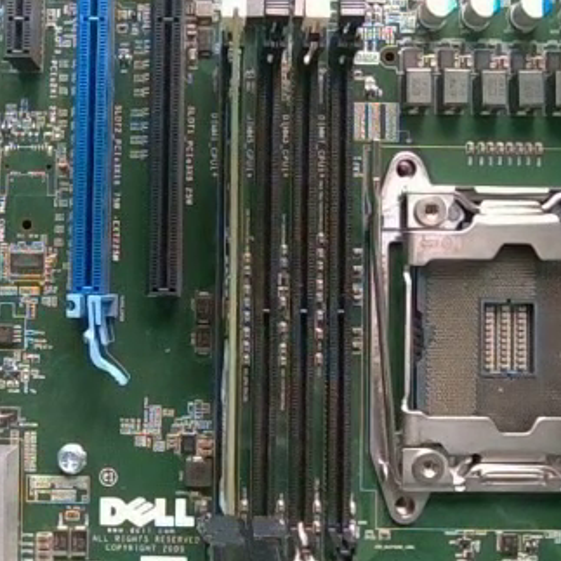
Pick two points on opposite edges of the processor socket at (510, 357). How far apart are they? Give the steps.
True size ≈ 8.4 cm
Opposite edges: (510, 188), (510, 492)
Size in the image = 492 - 188 = 304 px
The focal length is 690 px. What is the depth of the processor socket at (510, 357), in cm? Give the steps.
Depth = focal length · true size / size in the image = 690 · 8.4 / 304 = 19.1 cm
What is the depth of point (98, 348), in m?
0.181
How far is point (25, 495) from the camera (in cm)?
19.2
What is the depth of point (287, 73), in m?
0.194
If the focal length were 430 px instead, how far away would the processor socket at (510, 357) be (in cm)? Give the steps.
Depth = focal length · true size / size in the image = 430 · 8.4 / 304 = 11.9 cm
